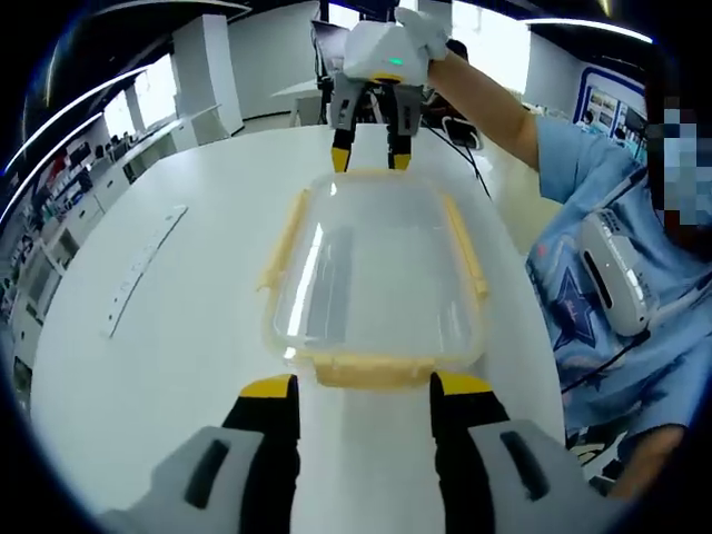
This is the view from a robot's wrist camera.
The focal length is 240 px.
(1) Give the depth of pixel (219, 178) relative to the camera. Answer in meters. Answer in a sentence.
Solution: It's roughly 0.44 m from the lens.
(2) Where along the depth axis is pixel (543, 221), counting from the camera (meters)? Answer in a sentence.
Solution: The depth is 1.49 m.
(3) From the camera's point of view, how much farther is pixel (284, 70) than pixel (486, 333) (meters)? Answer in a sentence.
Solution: Depth difference is 2.88 m.
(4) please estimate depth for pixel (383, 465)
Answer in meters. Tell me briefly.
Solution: About 0.13 m from the camera.
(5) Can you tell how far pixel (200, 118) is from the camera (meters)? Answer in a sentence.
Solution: That's 2.71 m.
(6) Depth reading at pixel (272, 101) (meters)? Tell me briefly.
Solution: About 3.55 m.
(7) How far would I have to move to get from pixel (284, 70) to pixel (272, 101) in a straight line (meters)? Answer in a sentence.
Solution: I'd say 0.71 m.
